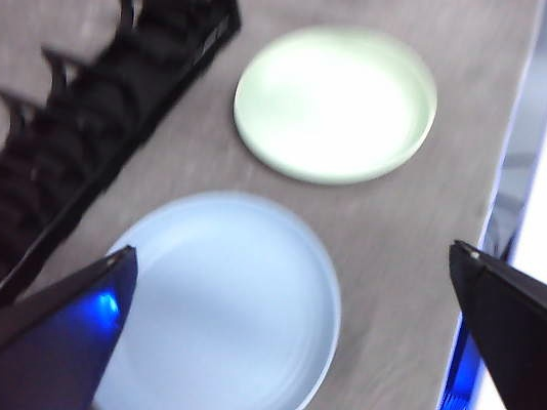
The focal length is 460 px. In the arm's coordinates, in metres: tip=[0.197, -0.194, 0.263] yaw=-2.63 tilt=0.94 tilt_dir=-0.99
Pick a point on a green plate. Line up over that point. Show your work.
Green plate: at (335, 103)
Going straight down, the gripper lands at: (331, 390)
Offset right in the image ≈ 0.017 m
Offset up in the image ≈ 0.275 m
Image right, in the arm's axes = (cos(yaw), sin(yaw)) = (cos(-2.63), sin(-2.63)) = (-0.872, -0.490)
Image up, in the arm's axes = (-sin(yaw), cos(yaw)) = (0.490, -0.872)
Move = offset right × image right + offset up × image up = 0.017 × (-0.872, -0.490) + 0.275 × (0.490, -0.872) = (0.120, -0.248) m
Goal = tip + move = (0.197, -0.194) + (0.120, -0.248) = (0.317, -0.442) m
Length of the move = √(0.120² + (-0.248)²) = 0.276 m
Lined up already (within 0.02 m)? 0.276 ≥ 0.02, so no
